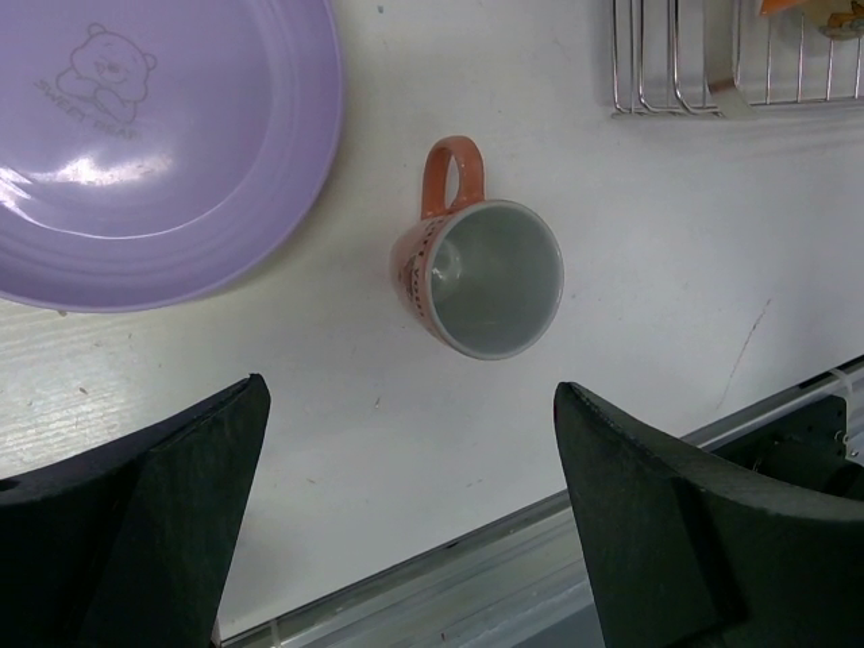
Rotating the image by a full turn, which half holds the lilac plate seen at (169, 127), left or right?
Left.
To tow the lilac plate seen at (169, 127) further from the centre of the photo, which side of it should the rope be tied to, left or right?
Left.
